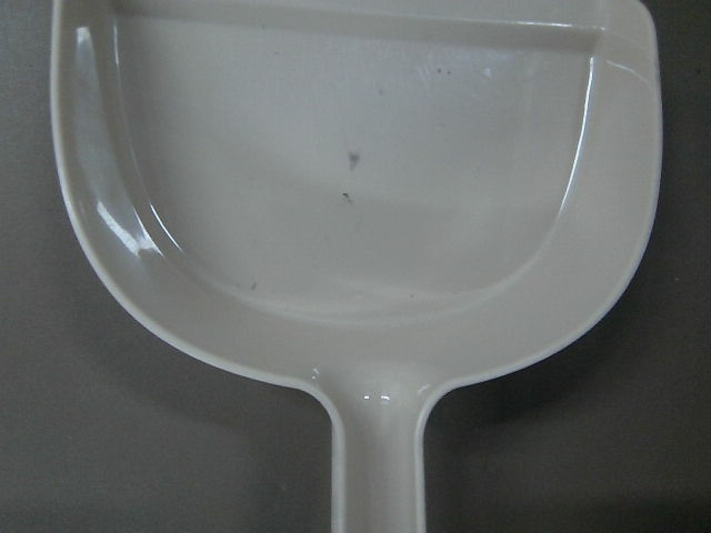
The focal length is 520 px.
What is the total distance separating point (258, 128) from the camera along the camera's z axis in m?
0.222

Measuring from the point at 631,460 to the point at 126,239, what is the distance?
0.251 meters

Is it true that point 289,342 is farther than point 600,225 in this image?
No

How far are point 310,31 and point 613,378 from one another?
8.31 inches

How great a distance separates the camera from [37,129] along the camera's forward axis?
0.215 meters

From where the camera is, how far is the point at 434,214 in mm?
232

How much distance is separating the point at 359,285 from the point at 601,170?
0.413ft

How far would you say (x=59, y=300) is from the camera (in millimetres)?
217

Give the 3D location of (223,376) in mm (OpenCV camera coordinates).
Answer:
(-57, 47, 225)

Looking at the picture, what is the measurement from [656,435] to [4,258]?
0.998 ft

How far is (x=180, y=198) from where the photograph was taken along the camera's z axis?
8.66 inches

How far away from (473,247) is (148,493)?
179mm

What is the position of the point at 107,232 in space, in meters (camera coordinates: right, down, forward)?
(-0.100, -0.015, 0.207)

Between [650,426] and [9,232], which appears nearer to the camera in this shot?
[9,232]

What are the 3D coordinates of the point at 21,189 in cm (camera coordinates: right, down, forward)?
(-13.9, -3.3, 21.5)

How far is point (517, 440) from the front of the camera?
0.787 feet

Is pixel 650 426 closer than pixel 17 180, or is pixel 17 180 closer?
pixel 17 180

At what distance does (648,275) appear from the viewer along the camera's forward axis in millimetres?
246

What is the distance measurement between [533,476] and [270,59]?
22.3 centimetres

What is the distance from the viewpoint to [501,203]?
23.7 centimetres

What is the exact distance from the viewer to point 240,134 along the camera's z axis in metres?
0.221
